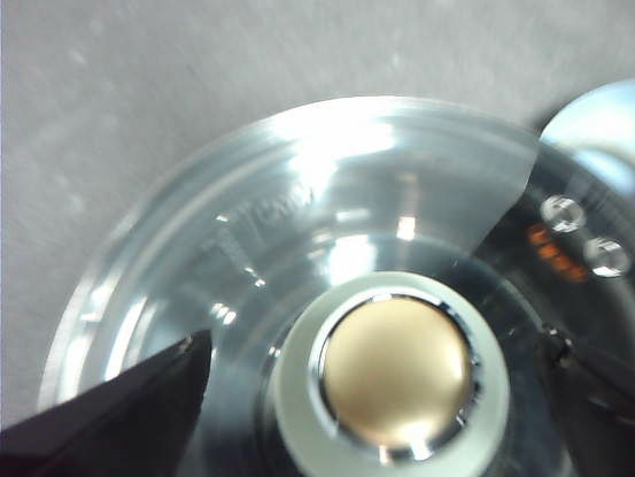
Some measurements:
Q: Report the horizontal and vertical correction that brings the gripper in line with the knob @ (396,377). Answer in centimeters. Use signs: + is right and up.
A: (0.5, -0.8)
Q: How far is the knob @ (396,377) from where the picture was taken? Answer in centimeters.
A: 13.2
